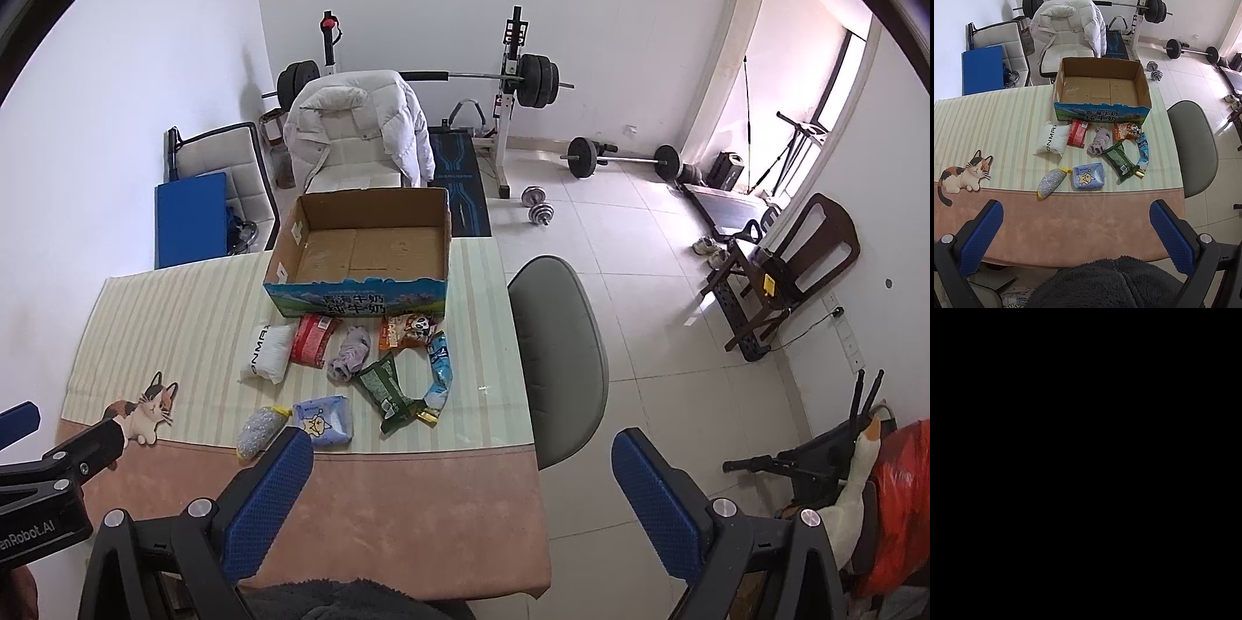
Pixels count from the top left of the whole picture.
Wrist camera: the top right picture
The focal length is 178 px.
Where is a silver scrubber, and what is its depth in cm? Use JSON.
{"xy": [1049, 182], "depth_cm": 54.2}
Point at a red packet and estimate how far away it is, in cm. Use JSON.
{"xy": [1078, 132], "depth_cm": 61.7}
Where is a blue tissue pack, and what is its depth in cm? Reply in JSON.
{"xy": [1088, 175], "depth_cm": 54.7}
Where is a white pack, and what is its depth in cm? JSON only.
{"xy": [1052, 140], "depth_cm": 56.9}
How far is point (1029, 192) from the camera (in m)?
0.561
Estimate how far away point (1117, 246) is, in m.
0.480
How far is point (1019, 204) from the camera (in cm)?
54.4
